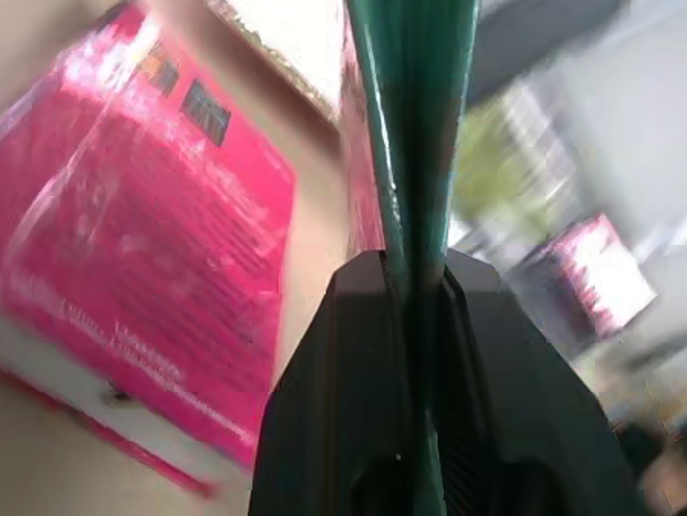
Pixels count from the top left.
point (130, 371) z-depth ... 0.210 m.
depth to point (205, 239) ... 0.284 m.
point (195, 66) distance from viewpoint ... 0.364 m.
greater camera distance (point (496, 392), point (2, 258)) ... Point (2, 258).
